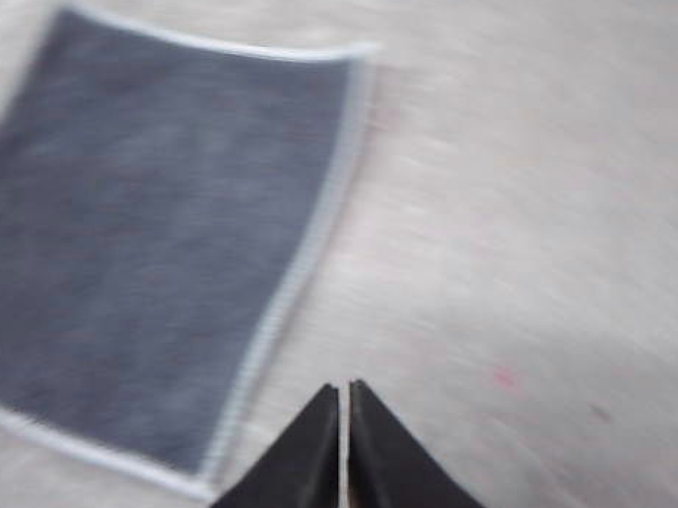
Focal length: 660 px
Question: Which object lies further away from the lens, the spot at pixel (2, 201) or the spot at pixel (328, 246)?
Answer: The spot at pixel (2, 201).

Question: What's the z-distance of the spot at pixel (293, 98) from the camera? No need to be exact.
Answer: Approximately 385 millimeters.

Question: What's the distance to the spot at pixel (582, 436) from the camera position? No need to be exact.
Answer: Approximately 253 millimeters.

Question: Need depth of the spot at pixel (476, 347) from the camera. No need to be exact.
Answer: Approximately 280 millimeters.

